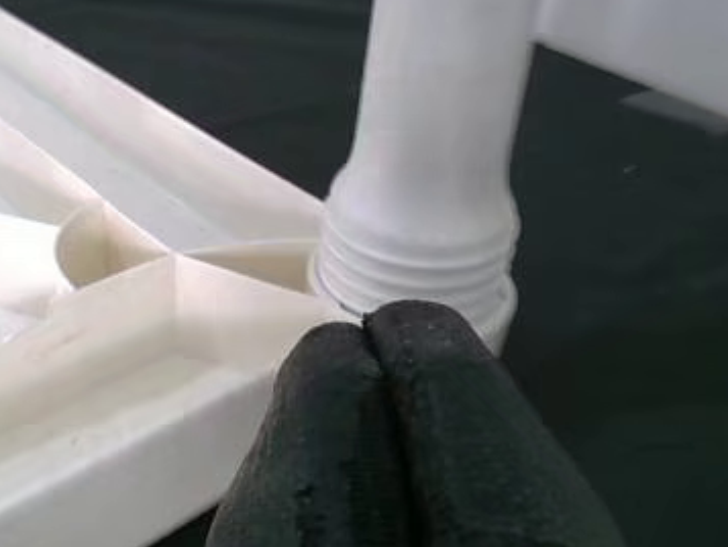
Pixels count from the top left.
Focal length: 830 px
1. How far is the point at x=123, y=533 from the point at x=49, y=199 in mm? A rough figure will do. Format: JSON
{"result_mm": 120}
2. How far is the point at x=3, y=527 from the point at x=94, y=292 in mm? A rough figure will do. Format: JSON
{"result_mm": 52}
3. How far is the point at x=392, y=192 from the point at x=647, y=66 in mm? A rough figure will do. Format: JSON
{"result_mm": 349}
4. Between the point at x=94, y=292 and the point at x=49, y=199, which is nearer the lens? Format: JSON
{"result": "point at x=94, y=292"}
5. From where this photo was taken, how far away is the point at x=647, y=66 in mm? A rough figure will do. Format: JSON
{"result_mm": 470}
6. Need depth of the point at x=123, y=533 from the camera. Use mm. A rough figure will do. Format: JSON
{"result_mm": 159}
